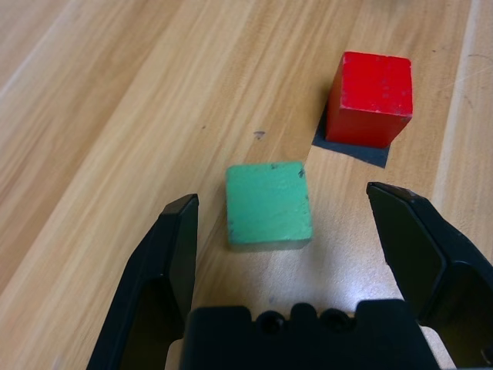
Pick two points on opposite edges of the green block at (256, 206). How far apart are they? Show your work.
Actual size ≈ 4.2 cm
Opposite edges: (226, 208), (309, 204)
Apparent size = √((309 - 226)² + (208 - 204)²) = 83 px
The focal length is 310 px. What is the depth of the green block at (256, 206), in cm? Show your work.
Depth = focal length × actual size / apparent size = 310 × 4.2 / 83 = 15.7 cm
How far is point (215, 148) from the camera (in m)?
0.20
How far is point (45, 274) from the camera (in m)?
0.18
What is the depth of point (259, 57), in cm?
22.3
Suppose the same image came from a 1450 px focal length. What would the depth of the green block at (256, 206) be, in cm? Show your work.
Depth = focal length × actual size / apparent size = 1450 × 4.2 / 83 = 73.4 cm
